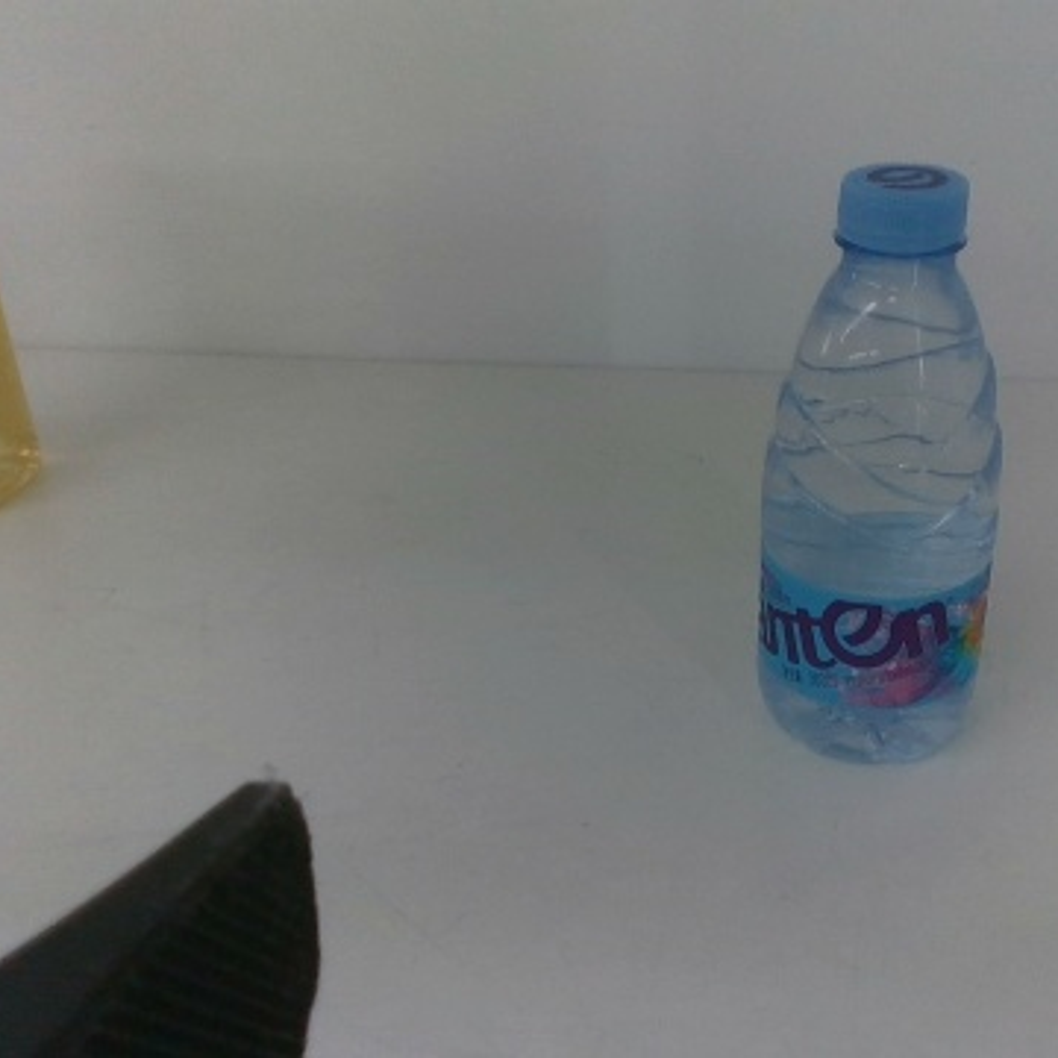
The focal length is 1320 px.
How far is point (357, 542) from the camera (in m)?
0.50
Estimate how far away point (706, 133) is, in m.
0.58
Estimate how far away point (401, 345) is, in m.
0.65
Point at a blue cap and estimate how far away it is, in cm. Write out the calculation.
Location: (900, 201)
Opposite edges: (839, 210), (965, 210)
Span in the image = 965 - 839 = 126 px
True span: about 3.0 cm
Distance from the camera = focal length * true span / span in the image = 1320 * 3.0 / 126 = 31.4 cm
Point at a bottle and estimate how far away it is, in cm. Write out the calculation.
Location: (889, 436)
Opposite edges: (866, 760), (897, 165)
Span in the image = sqrt((897 - 866)^2 + (760 - 165)^2) = 596 px
True span: about 16.4 cm
Distance from the camera = focal length * true span / span in the image = 1320 * 16.4 / 596 = 36.3 cm
